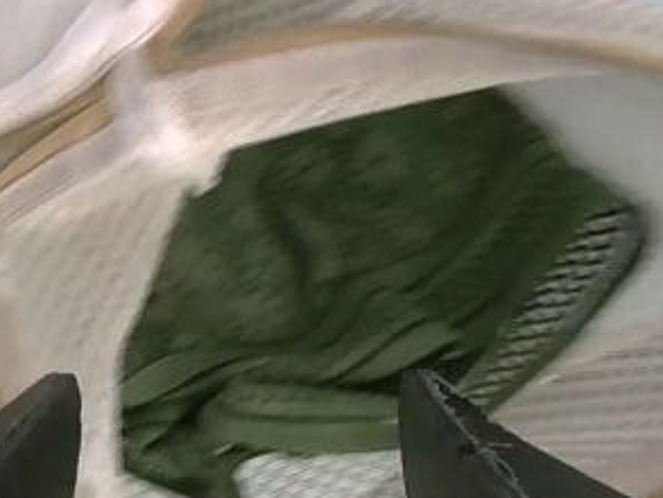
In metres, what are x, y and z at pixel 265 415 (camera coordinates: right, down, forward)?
(-0.015, 0.036, 0.195)

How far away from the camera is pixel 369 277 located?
0.712ft

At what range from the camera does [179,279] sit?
0.200 m

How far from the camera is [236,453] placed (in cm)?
19.6

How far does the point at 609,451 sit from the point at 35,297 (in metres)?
0.130

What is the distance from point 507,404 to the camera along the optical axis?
21.3 centimetres

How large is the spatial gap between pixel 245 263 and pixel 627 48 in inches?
3.69

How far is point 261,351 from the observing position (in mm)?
203

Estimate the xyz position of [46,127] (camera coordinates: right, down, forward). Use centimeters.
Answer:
(-5.6, -2.4, 16.9)

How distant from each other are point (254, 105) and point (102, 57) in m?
0.031

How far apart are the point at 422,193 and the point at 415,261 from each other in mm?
17

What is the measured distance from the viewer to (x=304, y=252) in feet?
0.697

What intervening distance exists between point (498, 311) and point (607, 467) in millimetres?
43

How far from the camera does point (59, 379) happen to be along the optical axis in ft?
0.452

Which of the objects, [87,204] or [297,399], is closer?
[87,204]

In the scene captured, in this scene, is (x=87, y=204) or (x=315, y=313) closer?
(x=87, y=204)

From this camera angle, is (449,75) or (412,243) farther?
(412,243)

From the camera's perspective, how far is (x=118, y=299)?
17.7cm

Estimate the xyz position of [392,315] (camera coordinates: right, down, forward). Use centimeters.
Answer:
(1.4, 1.6, 21.5)

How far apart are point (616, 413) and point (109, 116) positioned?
0.129 meters

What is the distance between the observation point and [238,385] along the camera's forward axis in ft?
0.647
